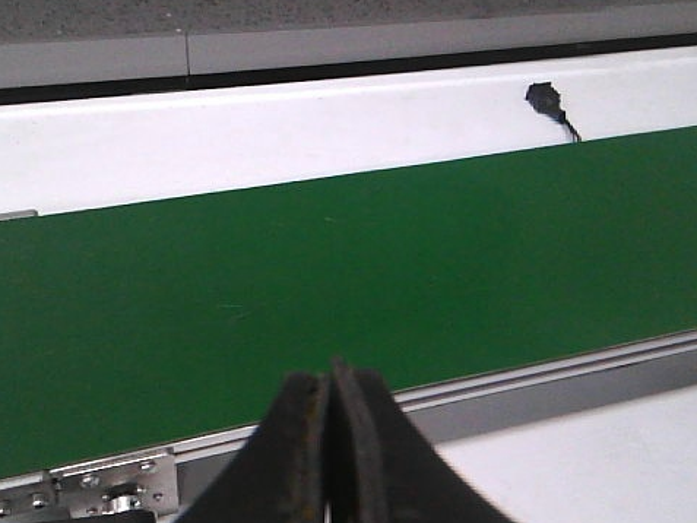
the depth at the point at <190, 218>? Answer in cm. 40.1 centimetres.
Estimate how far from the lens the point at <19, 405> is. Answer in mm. 322 millimetres.
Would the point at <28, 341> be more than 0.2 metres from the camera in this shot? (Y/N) Y.
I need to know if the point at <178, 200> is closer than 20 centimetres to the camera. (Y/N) N.
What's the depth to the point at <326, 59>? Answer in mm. 596 millimetres.
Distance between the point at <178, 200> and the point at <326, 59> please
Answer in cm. 24.4 centimetres.
